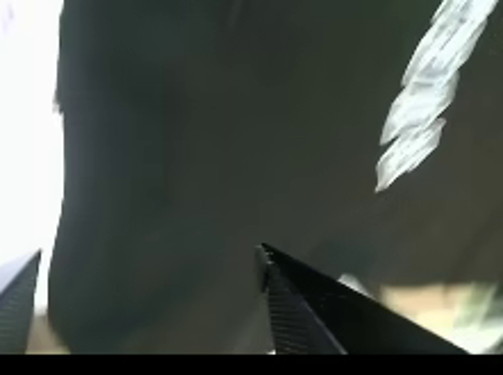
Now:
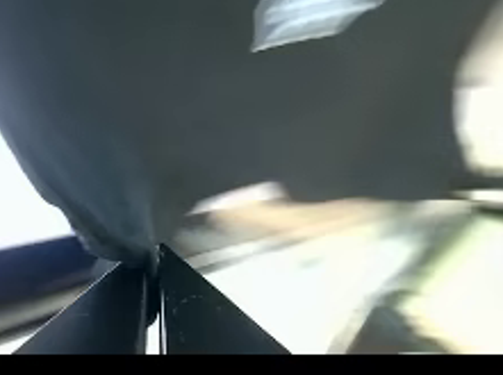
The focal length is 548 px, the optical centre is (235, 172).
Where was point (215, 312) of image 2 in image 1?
on the gripper
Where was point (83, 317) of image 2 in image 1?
on the gripper
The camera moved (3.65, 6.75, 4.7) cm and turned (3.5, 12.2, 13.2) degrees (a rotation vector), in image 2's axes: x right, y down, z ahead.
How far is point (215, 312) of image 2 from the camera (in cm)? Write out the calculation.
Same point in image 1: it moves with the camera, so can't triangulate
Depth by eye ≈ 11.5 cm
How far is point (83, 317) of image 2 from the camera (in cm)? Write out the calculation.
Same point in image 1: it moves with the camera, so can't triangulate
Depth by eye ≈ 11.2 cm
